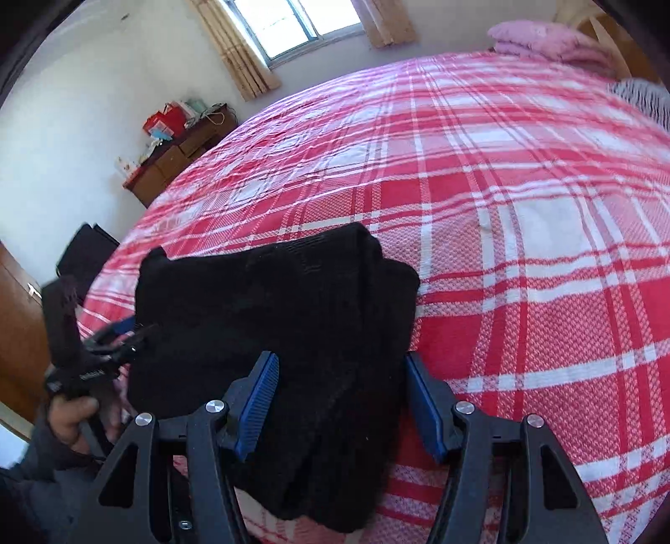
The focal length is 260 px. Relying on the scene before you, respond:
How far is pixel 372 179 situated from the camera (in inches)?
8.58

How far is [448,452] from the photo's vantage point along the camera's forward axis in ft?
0.189

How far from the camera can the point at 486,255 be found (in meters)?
0.117

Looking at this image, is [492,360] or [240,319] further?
[240,319]

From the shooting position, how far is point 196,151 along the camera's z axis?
1832 mm

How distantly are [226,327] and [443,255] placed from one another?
0.141m

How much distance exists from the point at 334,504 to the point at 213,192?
0.494 meters

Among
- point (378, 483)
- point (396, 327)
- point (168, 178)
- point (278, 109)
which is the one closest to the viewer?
point (378, 483)

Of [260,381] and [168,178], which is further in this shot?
[168,178]

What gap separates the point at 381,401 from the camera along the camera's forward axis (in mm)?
101

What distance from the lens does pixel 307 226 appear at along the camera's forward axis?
0.214 meters

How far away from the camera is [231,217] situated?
1.027ft

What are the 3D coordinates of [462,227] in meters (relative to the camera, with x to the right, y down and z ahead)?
(0.073, -0.035, 0.135)

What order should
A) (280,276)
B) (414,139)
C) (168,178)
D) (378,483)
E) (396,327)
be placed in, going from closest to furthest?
1. (378,483)
2. (396,327)
3. (280,276)
4. (414,139)
5. (168,178)

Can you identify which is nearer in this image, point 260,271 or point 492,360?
point 492,360

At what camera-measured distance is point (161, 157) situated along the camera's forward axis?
1.477 m

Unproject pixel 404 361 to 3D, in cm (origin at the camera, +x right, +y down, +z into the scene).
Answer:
(3.0, 3.2, 10.7)

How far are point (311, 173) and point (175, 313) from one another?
0.216 meters

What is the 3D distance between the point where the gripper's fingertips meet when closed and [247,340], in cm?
5.7

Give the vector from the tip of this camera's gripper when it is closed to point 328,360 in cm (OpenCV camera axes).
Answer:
(-0.5, -0.3, -1.3)

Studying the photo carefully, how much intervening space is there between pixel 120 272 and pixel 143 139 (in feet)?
7.781

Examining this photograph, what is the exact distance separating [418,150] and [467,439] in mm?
255

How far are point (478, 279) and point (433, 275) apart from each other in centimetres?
2.5

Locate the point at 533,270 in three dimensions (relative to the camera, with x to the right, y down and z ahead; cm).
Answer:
(9.4, -0.8, 9.7)

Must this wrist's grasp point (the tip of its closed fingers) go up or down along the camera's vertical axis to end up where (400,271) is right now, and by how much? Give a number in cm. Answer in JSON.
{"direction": "up", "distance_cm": 4.5}

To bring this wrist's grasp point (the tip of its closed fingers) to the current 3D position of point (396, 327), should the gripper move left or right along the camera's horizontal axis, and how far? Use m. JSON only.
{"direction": "right", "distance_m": 0.027}

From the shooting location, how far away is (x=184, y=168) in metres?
1.692
